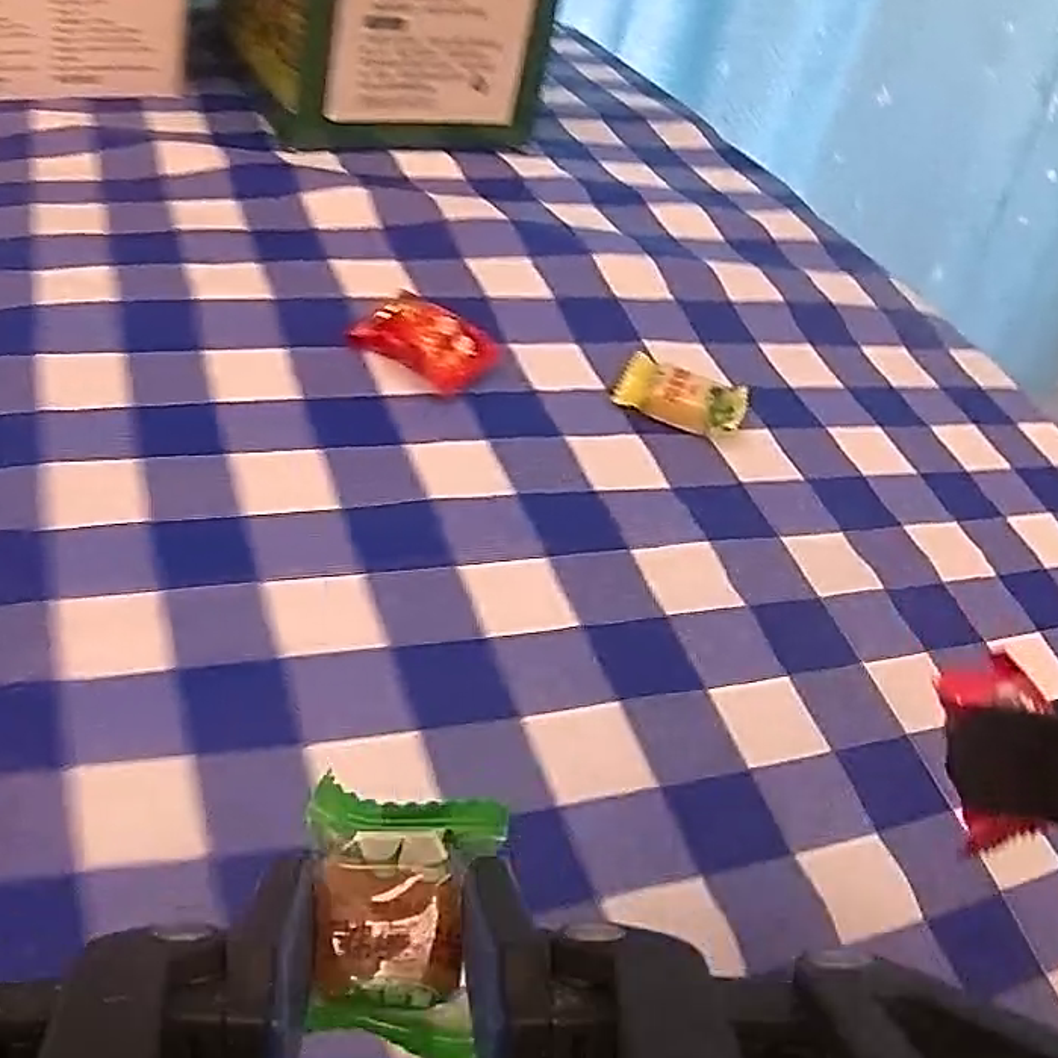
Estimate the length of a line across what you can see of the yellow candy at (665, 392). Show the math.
True size ≈ 4.9 cm
Opposite edges: (619, 375), (746, 422)
Size in the image = √((746 − 619)² + (422 − 375)²) = 135 px
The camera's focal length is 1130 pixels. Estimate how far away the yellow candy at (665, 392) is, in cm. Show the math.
Distance = focal length × true size ÷ size in the image = 1130 × 4.9 ÷ 135 = 41.0 cm
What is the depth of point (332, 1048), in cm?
21.8
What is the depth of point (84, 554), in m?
0.303
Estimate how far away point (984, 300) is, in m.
0.940
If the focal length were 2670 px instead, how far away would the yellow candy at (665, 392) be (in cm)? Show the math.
Distance = focal length × true size ÷ size in the image = 2670 × 4.9 ÷ 135 = 96.9 cm
